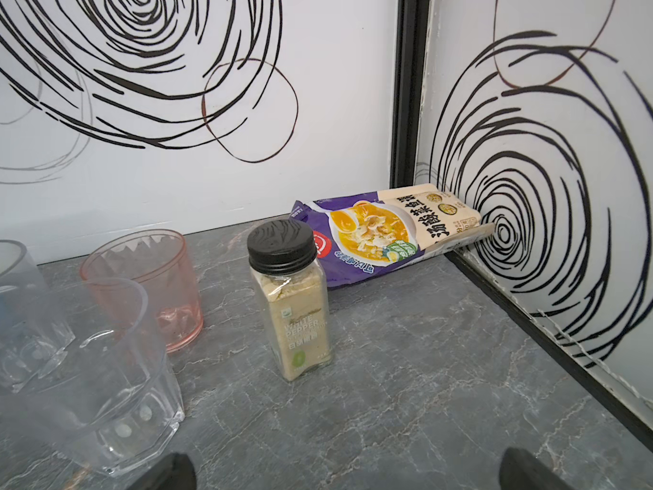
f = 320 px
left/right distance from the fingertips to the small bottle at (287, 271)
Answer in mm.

Compared with the fingertips, the small bottle sits off to the side by 32 mm to the left.

